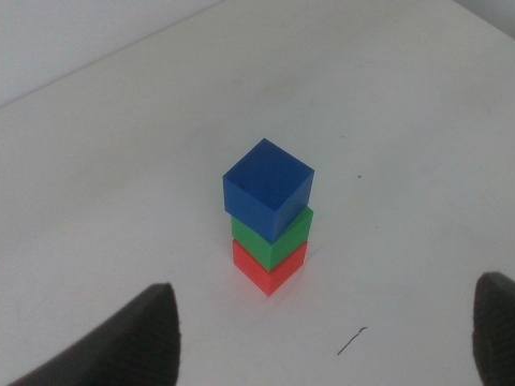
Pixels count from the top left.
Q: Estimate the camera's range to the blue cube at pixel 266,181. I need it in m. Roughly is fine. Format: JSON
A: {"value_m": 0.36}
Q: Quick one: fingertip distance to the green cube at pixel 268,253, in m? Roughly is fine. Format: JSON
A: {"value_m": 0.29}
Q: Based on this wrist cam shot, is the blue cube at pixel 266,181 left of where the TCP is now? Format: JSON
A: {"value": true}
